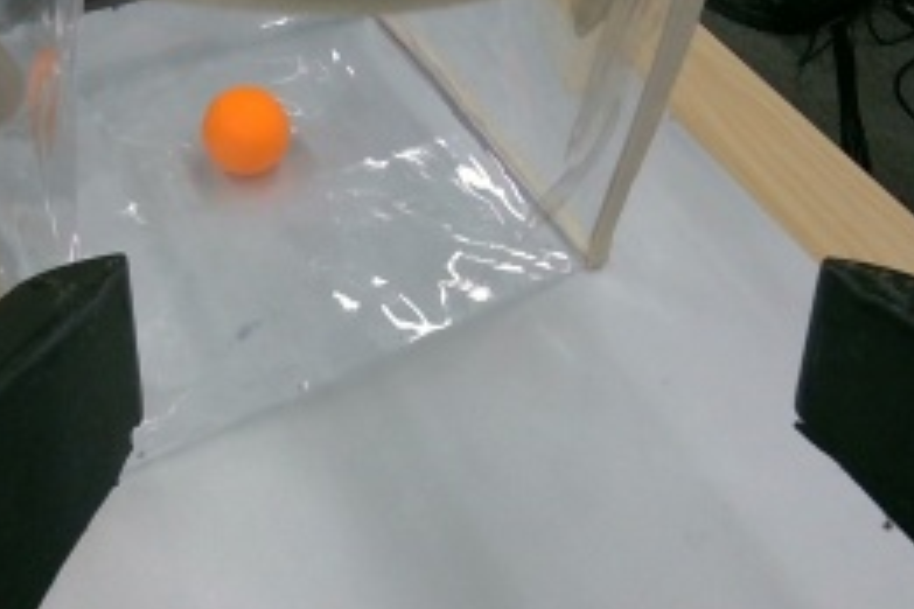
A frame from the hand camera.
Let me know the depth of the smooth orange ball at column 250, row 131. 35.6cm.
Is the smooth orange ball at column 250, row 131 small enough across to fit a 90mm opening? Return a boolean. True
